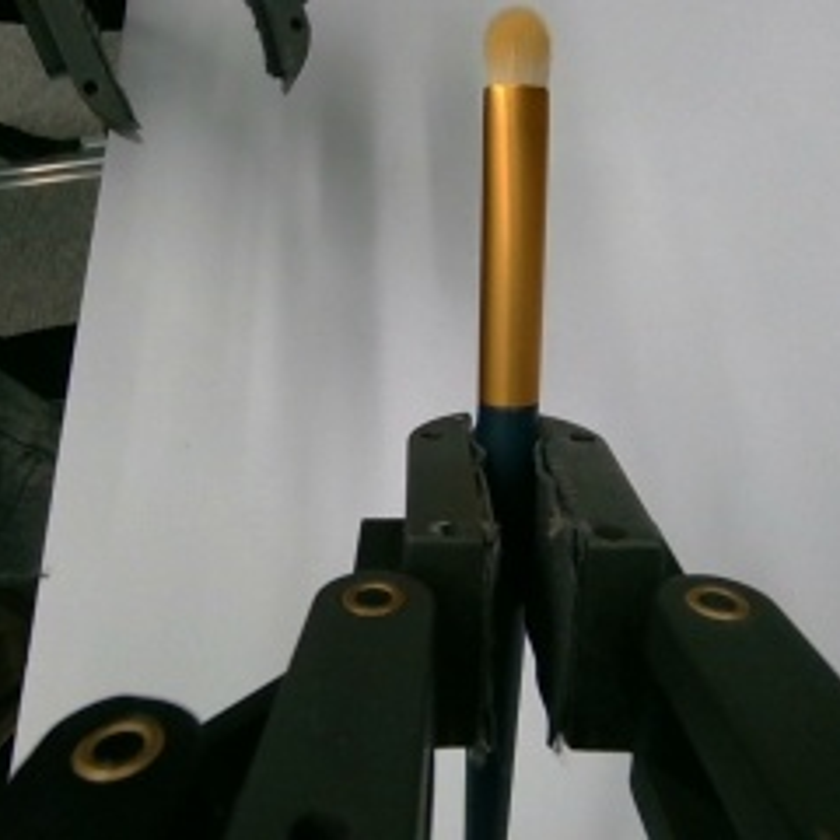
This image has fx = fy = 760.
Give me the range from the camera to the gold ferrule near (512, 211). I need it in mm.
About 88 millimetres
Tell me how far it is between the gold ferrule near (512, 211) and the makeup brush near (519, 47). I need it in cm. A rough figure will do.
About 2 centimetres
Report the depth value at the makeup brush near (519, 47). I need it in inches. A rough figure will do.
About 3 inches
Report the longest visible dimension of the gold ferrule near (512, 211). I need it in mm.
About 36 millimetres
